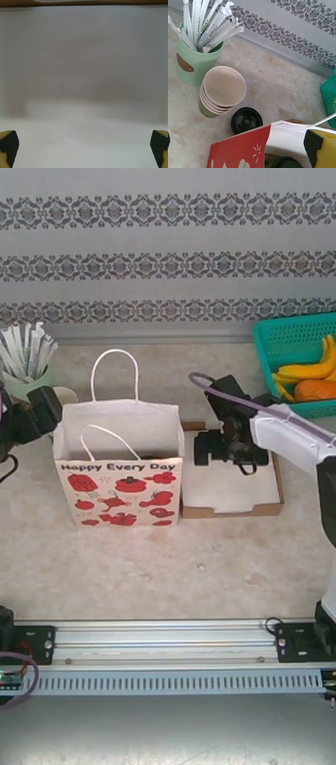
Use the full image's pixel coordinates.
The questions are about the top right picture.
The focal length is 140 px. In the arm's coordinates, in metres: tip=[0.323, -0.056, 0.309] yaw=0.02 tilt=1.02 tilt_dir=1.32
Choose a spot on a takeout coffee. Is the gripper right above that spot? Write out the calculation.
Takeout coffee: at (285, 162)
Spot straight below the gripper: (187, 153)
Offset right in the picture ≈ 0.185 m
Offset up in the picture ≈ -0.019 m
Picture right, in the arm's axes = (cos(yaw), sin(yaw)) = (cos(0.02), sin(0.02)) = (1.000, 0.020)
Picture up, in the arm's axes = (-sin(yaw), cos(yaw)) = (-0.020, 1.000)
Move = offset right × picture right + offset up × picture up = 0.185 × (1.000, 0.020) + (-0.019) × (-0.020, 1.000) = (0.185, -0.015) m
Target = tip + move = (0.323, -0.056) + (0.185, -0.015) = (0.508, -0.071) m
Distance to move = √(0.185² + (-0.015)²) = 0.186 m
Lined up (within 0.02 m)? 0.186 ≥ 0.02, so no
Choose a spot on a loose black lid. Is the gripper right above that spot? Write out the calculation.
Loose black lid: at (246, 120)
Spot straight below the gripper: (187, 153)
Offset right in the picture ≈ 0.150 m
Offset up in the picture ≈ 0.089 m
Picture right, in the arm's axes = (cos(yaw), sin(yaw)) = (cos(0.02), sin(0.02)) = (1.000, 0.020)
Picture up, in the arm's axes = (-sin(yaw), cos(yaw)) = (-0.020, 1.000)
Move = offset right × picture right + offset up × picture up = 0.150 × (1.000, 0.020) + 0.089 × (-0.020, 1.000) = (0.148, 0.092) m
Target = tip + move = (0.323, -0.056) + (0.148, 0.092) = (0.471, 0.036) m
Distance to move = √(0.148² + 0.092²) = 0.174 m
Lined up (within 0.02 m)? 0.174 ≥ 0.02, so no
